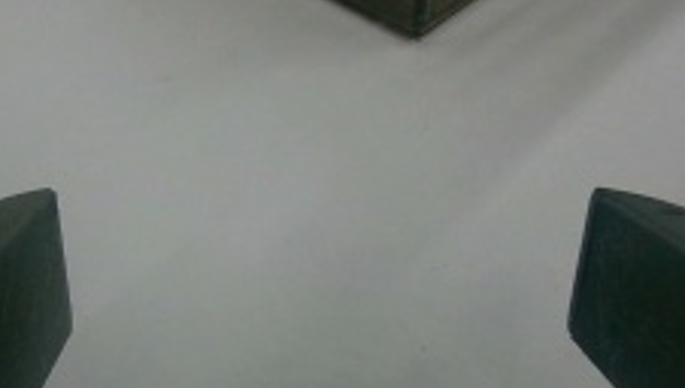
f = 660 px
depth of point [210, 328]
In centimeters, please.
13.9 cm

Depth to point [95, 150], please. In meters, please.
0.177 m

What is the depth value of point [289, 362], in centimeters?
13.4 cm

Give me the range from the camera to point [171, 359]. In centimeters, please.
13.4 cm

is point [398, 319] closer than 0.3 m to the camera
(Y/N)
Y

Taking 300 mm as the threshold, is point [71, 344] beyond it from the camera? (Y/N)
N

